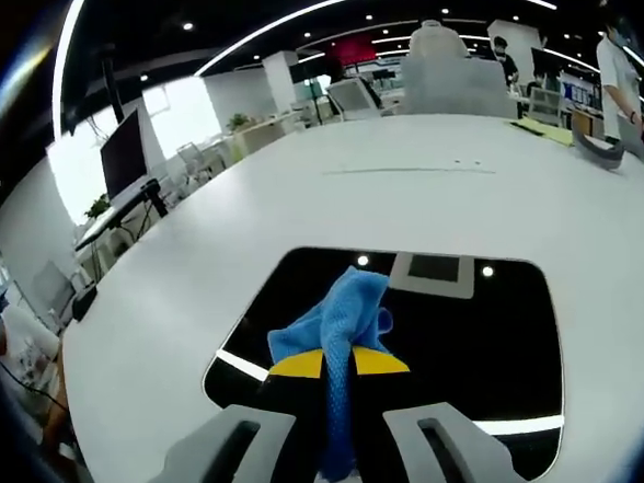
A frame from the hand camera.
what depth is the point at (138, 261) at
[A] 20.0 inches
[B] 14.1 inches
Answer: B
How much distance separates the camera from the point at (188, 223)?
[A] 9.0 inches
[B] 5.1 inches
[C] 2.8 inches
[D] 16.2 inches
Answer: D
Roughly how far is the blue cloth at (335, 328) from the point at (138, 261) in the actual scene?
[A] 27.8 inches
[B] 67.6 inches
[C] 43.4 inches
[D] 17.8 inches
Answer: D
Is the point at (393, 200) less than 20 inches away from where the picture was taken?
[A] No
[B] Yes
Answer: B
